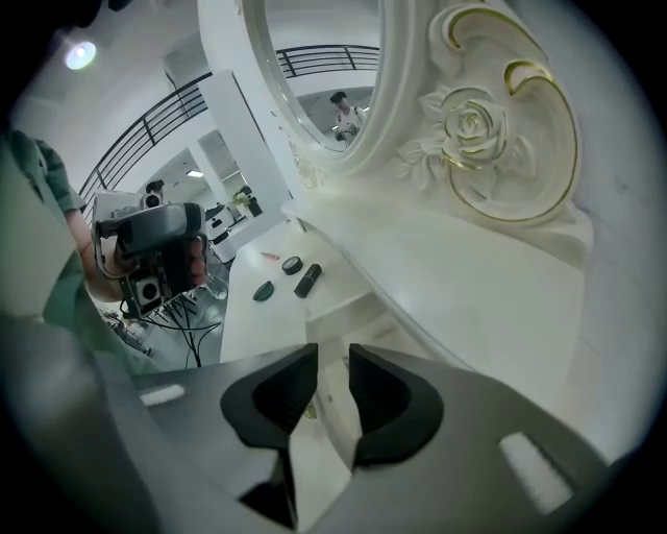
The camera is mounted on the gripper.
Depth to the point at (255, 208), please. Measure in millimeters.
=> The point at (255, 208) appears at a camera distance of 1252 mm.
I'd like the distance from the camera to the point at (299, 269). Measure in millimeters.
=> Measured from the camera, the point at (299, 269) is 359 mm away.
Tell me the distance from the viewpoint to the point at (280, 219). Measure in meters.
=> Along the camera's viewing axis, the point at (280, 219) is 1.20 m out.
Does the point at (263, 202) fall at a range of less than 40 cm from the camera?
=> No.
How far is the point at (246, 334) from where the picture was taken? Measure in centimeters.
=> The point at (246, 334) appears at a camera distance of 26 cm.
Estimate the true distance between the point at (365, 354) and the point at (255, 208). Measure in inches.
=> Measured point to point, the point at (365, 354) and the point at (255, 208) are 58 in apart.
